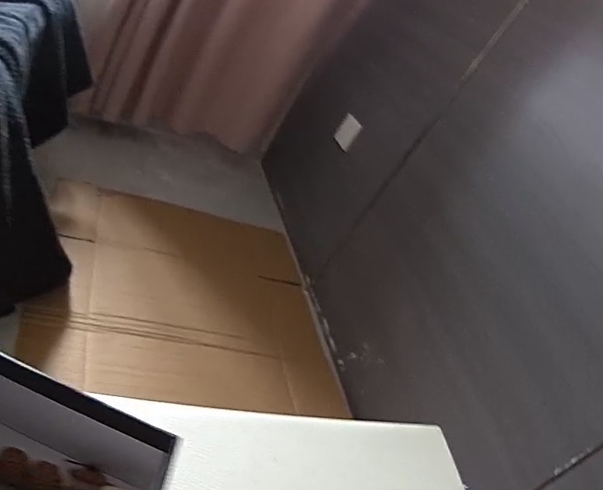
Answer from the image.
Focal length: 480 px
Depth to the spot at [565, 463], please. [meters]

0.559

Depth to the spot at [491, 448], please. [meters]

0.675

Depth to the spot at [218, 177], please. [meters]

1.527

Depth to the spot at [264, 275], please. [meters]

1.223

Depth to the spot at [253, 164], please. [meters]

1.712

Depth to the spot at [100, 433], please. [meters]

0.191

